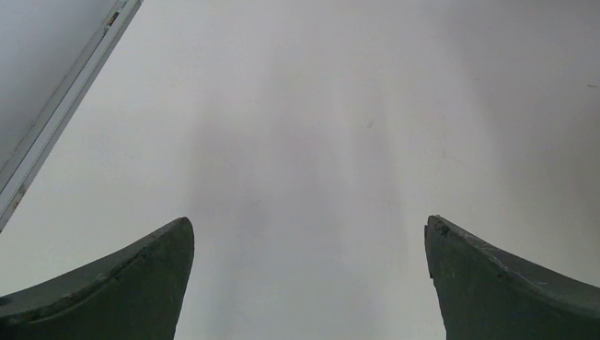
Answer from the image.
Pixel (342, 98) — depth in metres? 0.346 m
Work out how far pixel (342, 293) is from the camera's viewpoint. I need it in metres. 0.239 m
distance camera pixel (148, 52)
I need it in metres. 0.380 m
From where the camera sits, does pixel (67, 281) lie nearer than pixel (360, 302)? yep
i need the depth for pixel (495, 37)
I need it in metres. 0.408 m
